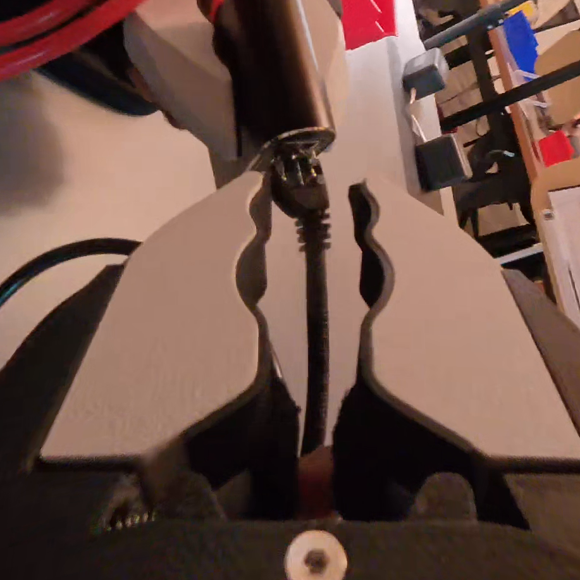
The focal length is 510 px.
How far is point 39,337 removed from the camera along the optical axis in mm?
84

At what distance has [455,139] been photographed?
720 mm

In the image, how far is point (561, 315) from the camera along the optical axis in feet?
0.28

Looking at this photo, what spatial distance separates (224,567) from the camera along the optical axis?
5.5cm

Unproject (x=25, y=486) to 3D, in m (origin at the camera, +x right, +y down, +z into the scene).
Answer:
(-0.031, 0.022, 0.066)

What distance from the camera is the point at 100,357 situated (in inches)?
3.16

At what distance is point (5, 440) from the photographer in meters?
0.07

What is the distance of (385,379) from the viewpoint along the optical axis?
2.98 inches

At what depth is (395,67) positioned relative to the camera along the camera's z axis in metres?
0.76

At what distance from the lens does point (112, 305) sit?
0.09 meters
